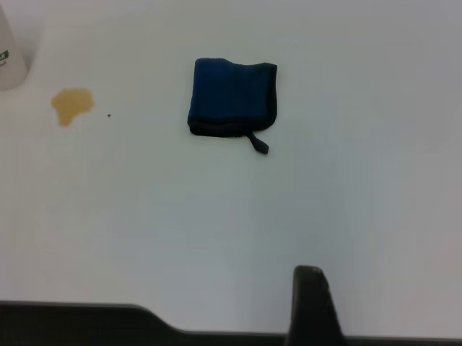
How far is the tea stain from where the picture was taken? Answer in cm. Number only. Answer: 58.2
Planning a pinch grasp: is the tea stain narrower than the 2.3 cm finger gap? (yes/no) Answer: No.
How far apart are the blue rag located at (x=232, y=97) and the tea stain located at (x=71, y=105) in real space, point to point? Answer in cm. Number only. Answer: 21.4
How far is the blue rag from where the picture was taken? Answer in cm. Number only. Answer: 56.6
